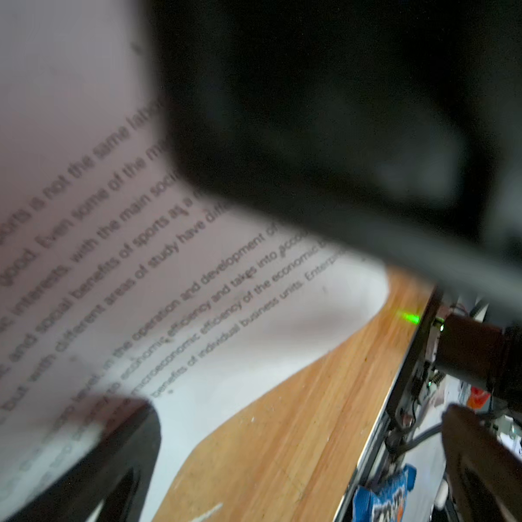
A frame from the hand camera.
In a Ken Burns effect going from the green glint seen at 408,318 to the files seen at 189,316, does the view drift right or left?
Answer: left
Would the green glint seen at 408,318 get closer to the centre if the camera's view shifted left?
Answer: no
